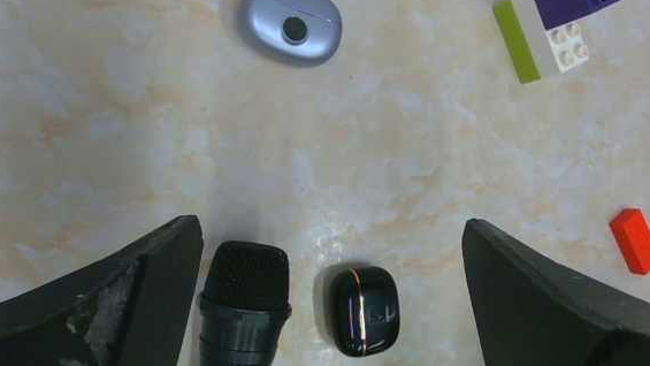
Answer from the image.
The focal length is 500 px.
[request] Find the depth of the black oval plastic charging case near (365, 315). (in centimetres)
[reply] 29.5
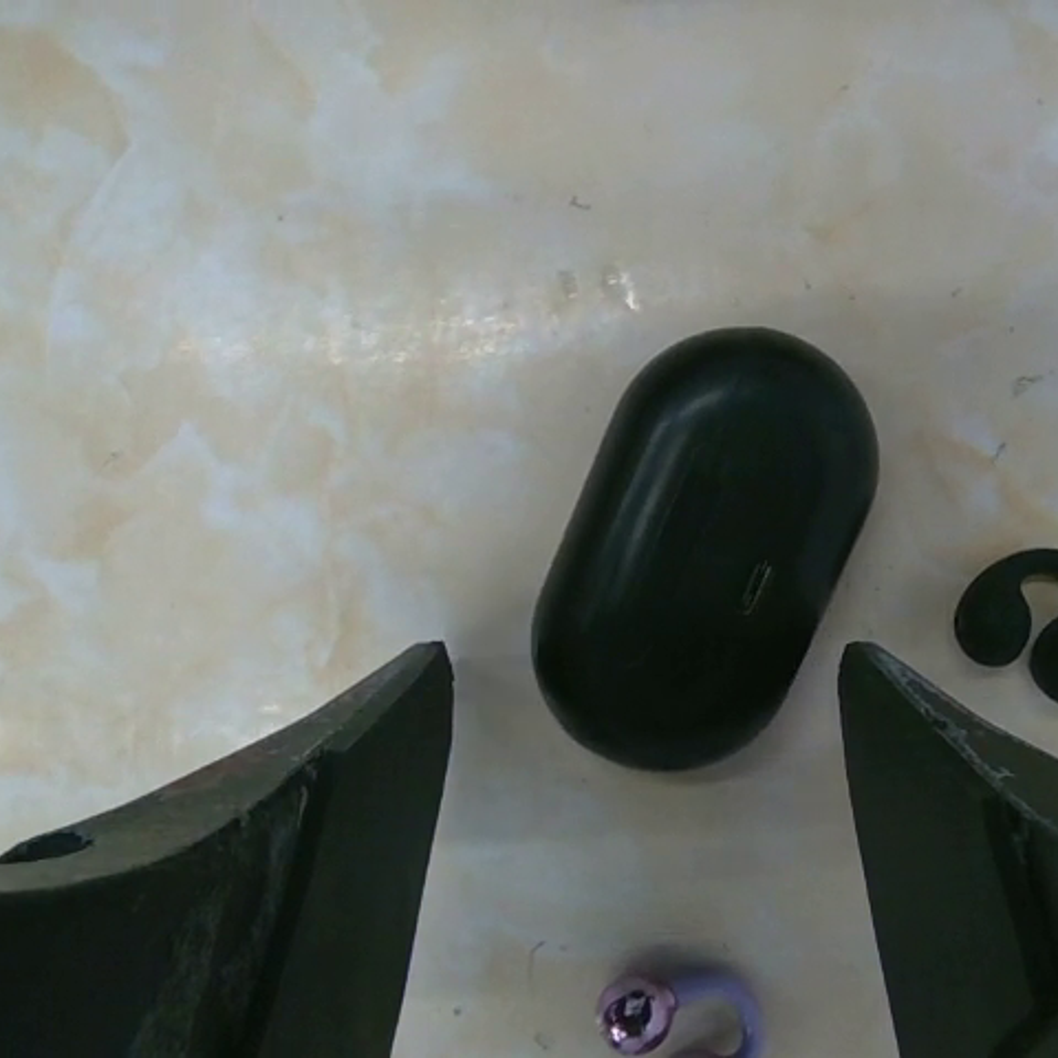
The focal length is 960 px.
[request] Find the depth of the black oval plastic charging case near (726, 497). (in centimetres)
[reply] 13.4
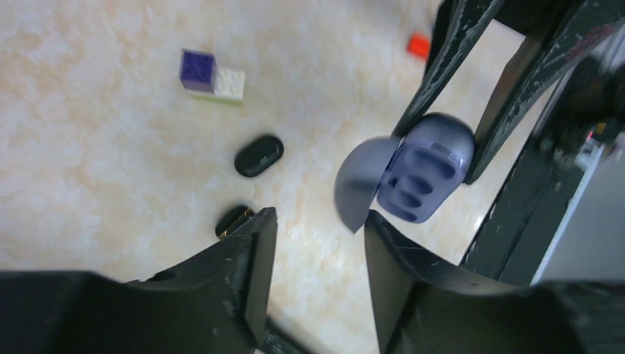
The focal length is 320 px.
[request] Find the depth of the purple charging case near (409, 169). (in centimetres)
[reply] 11.9
